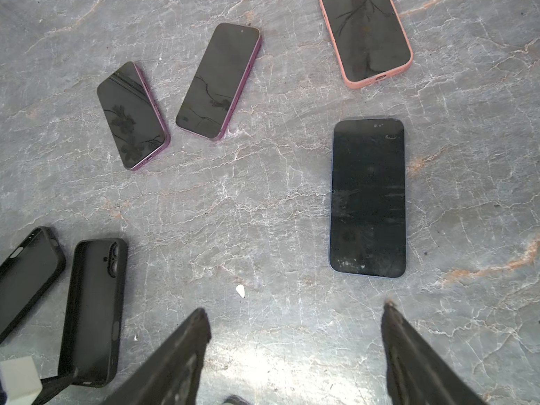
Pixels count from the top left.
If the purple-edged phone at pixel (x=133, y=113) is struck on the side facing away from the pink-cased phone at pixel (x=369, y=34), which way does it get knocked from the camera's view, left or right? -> Right.
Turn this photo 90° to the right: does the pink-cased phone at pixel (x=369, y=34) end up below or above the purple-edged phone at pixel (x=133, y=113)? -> Below.
